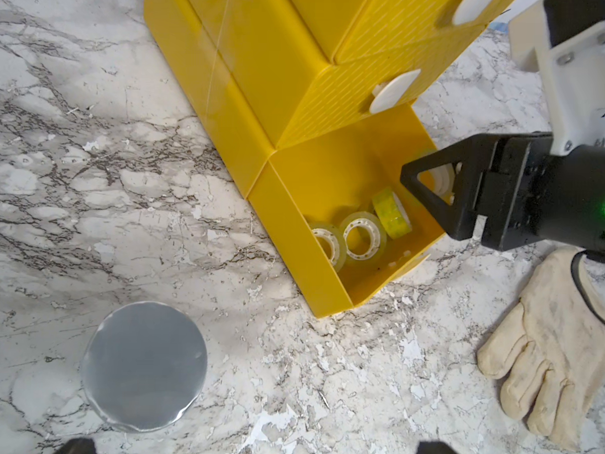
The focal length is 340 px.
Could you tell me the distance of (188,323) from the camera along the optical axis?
0.17m

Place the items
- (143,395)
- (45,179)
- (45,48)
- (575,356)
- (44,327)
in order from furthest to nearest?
(575,356) > (45,48) > (45,179) > (44,327) > (143,395)

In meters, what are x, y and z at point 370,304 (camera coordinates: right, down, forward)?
(0.064, 0.072, 0.340)

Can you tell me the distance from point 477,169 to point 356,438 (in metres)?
0.21

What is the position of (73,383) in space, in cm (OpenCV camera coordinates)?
(-15.6, 10.0, 20.3)

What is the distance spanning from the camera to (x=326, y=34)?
0.19m

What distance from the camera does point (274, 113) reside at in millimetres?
237

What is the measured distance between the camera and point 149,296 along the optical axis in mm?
248

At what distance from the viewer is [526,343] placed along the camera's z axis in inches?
15.96

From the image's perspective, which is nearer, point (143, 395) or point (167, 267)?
point (143, 395)

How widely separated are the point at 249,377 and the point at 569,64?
0.925ft

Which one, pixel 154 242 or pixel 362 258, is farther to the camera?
pixel 362 258

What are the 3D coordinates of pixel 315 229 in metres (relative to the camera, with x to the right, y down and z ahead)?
(0.010, 0.003, 0.322)

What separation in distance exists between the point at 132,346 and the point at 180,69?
24.6 cm

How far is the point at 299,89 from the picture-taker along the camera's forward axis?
8.33 inches

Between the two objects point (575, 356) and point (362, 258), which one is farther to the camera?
point (575, 356)

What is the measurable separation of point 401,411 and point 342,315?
0.10 metres

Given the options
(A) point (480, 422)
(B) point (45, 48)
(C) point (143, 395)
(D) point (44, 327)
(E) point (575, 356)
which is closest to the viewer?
(C) point (143, 395)

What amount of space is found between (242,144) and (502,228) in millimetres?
189

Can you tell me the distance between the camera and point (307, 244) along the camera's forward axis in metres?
0.27

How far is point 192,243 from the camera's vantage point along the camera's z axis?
28.1 centimetres

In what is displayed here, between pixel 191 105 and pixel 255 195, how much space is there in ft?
0.35

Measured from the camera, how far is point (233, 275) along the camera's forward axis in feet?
0.94
